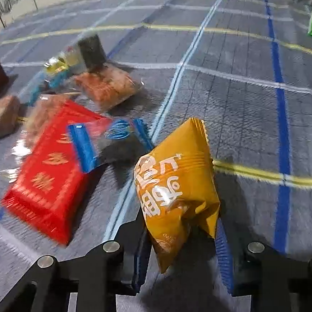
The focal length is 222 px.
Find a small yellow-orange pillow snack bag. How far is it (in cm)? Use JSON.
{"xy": [177, 185], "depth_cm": 9.6}
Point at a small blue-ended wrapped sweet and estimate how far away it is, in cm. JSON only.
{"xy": [110, 145], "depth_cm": 14.0}
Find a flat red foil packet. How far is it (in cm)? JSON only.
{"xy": [52, 177], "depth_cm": 13.7}
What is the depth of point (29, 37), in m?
0.385
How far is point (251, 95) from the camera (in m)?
0.199
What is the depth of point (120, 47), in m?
0.275
